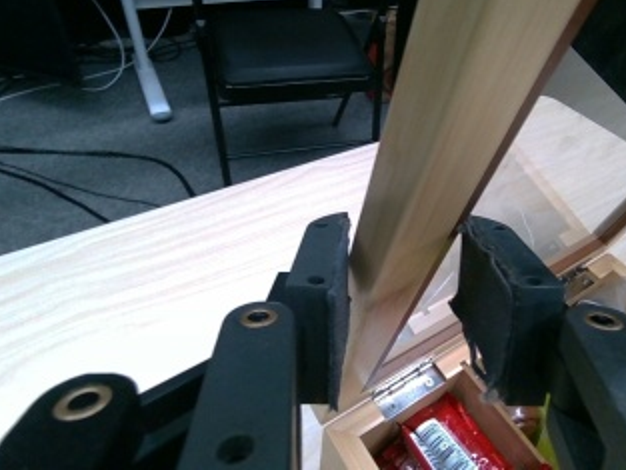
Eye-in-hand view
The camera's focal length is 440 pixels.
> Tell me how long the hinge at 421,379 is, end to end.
Approximately 4 cm
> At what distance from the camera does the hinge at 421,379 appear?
Approximately 22 cm
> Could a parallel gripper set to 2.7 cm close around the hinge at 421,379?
Yes
